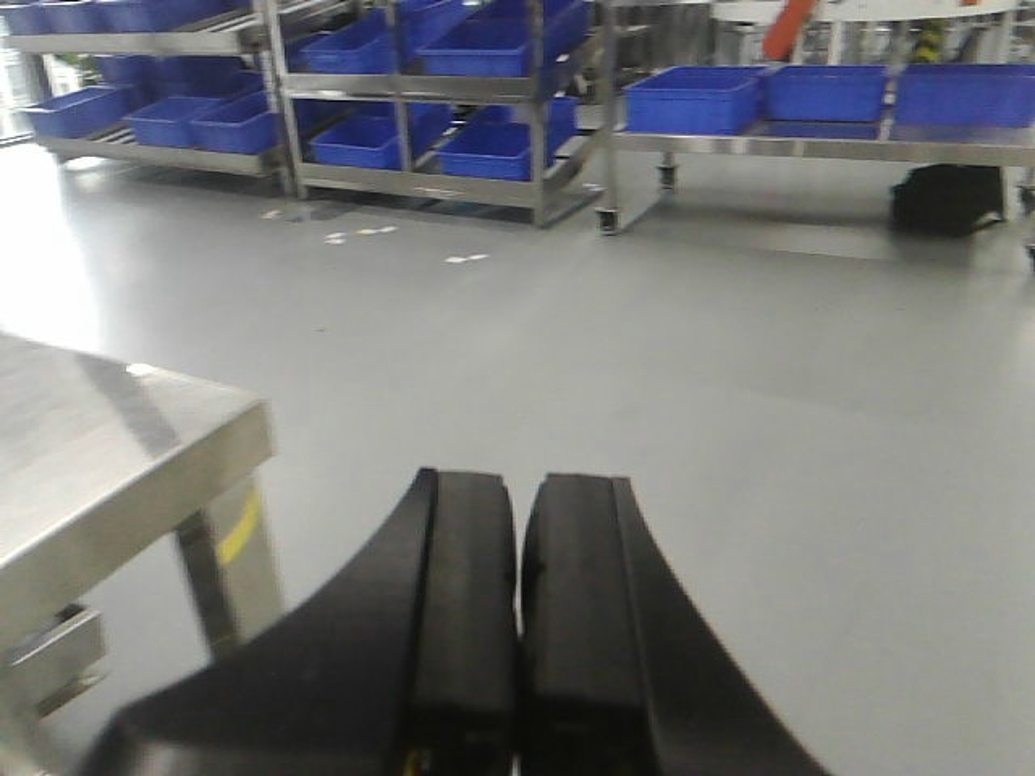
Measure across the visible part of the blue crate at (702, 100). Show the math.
True size ≈ 47.0 cm
Endpoints: (626, 100), (759, 100)
Apparent size = 759 − 626 = 133 px
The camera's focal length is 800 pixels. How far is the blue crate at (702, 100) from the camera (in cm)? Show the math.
Depth = focal length × true size / apparent size = 800 × 47.0 / 133 = 282.7 cm
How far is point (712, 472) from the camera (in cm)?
164.0
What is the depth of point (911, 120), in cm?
271.1
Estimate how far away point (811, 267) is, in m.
2.57
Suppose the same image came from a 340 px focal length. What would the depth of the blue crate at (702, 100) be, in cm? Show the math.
Depth = focal length × true size / apparent size = 340 × 47.0 / 133 = 120.2 cm
